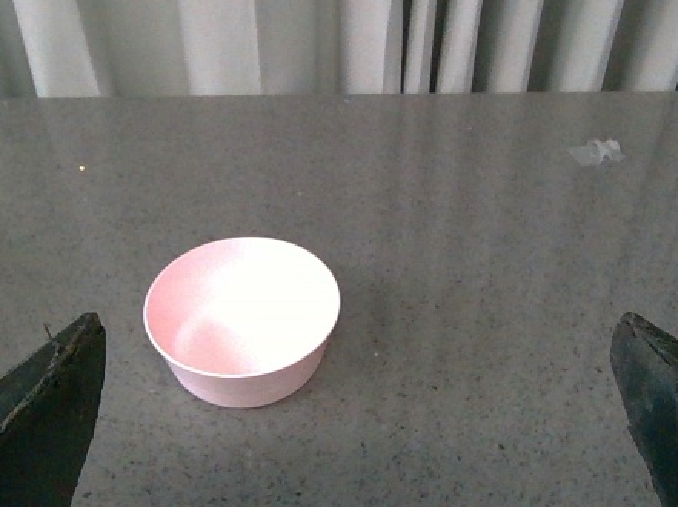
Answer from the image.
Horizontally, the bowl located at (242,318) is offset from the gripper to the left.
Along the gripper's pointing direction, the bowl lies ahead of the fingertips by 250 millimeters.
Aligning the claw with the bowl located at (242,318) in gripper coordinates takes 55 millimeters to the left and 220 millimeters down.
